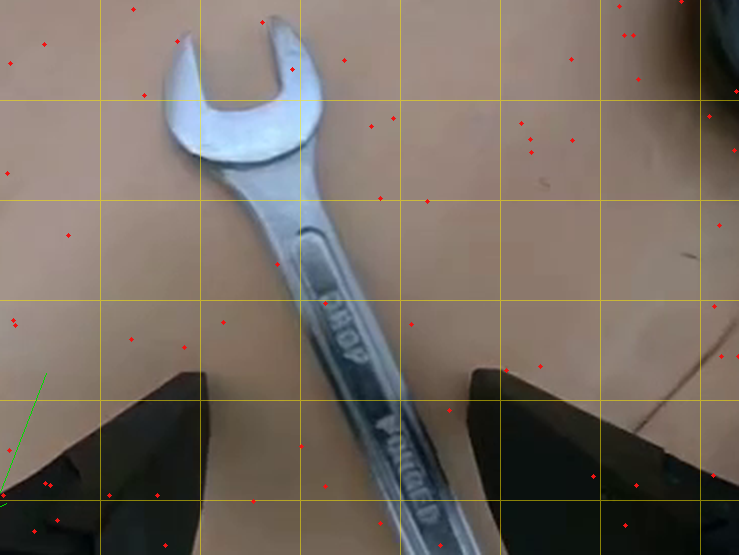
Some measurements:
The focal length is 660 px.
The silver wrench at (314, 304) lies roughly 2 cm from the fingertips.
